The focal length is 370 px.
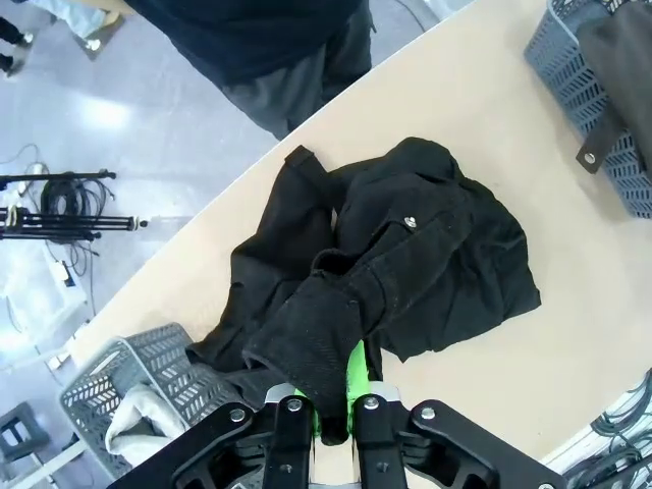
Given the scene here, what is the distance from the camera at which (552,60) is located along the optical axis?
33.7 cm

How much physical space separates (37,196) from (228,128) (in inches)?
50.55

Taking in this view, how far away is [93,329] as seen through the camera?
53.7cm

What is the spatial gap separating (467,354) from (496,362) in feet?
0.145

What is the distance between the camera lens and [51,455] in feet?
5.888

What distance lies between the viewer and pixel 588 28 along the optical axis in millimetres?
266

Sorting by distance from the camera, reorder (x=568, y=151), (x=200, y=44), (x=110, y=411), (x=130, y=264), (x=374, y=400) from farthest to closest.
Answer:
1. (x=130, y=264)
2. (x=110, y=411)
3. (x=200, y=44)
4. (x=568, y=151)
5. (x=374, y=400)

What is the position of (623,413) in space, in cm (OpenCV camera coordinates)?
(61.1, 34.0, 51.5)

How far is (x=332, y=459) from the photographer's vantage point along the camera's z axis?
0.473 metres

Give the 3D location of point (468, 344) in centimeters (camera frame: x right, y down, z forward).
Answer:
(18.2, 12.5, 43.5)

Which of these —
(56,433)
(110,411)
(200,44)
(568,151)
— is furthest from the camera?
(56,433)

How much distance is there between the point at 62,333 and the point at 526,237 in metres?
2.148

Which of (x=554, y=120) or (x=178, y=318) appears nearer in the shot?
(x=554, y=120)

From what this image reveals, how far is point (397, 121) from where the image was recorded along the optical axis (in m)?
0.430

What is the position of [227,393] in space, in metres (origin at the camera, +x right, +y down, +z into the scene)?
(-0.138, 0.208, 0.482)

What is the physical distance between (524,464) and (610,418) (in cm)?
75.1

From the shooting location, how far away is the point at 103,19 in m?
1.392

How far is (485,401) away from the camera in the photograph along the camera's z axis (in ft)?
1.427

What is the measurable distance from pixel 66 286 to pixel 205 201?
33.45 inches

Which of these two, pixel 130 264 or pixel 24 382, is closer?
pixel 130 264

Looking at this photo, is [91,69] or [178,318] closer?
[178,318]

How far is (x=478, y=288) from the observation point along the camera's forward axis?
14.93 inches

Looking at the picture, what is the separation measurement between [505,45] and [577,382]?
472 mm
